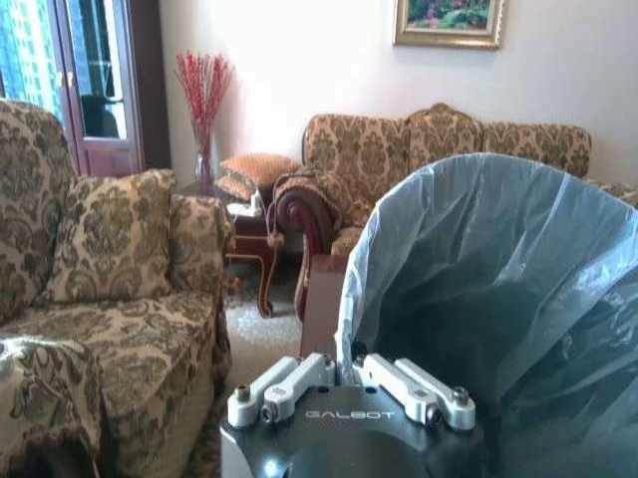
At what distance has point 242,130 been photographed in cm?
275.1

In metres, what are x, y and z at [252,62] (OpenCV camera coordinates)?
(-0.569, -1.100, 2.644)

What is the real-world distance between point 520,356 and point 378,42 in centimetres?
267.7

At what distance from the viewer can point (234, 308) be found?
222.2 centimetres

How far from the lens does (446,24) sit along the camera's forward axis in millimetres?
2533

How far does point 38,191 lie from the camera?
123.4 centimetres

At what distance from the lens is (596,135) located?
2.643 m

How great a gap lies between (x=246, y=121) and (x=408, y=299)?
2.708m

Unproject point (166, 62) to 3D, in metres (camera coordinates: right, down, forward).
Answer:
(-1.282, -1.111, 2.665)

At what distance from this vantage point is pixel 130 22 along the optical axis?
86.86 inches

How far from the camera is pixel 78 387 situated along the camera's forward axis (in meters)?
0.623

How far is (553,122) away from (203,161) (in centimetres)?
285.9

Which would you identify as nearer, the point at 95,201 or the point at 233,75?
the point at 95,201

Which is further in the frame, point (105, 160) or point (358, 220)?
point (105, 160)

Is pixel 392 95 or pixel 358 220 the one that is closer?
pixel 358 220

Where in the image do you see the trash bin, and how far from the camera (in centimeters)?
[498, 299], 23.9 centimeters

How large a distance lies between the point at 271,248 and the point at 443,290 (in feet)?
5.955

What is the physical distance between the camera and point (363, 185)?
2.421 meters
